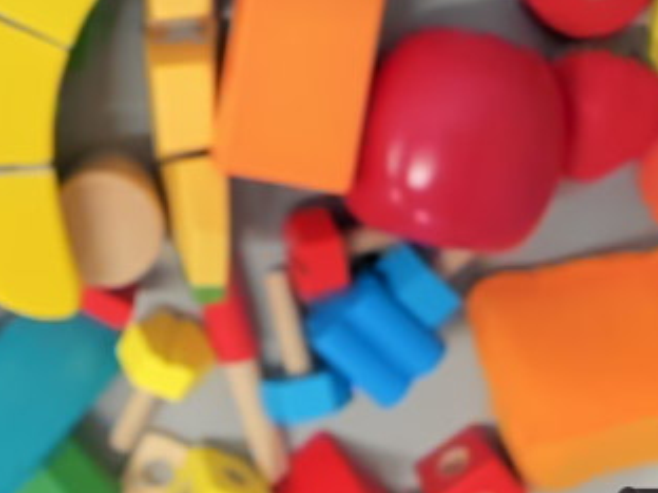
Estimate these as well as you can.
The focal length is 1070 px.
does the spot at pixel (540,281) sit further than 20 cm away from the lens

yep

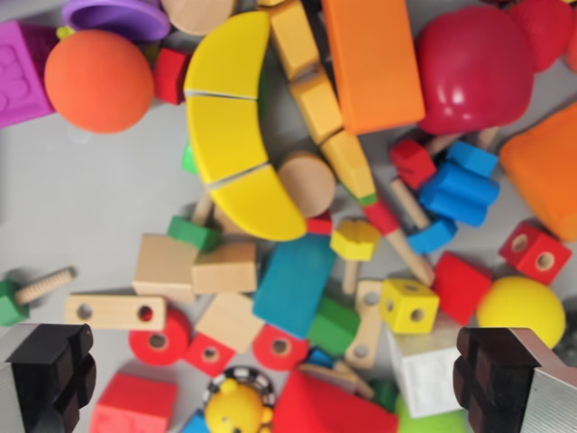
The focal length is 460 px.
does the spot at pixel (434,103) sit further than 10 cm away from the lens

yep

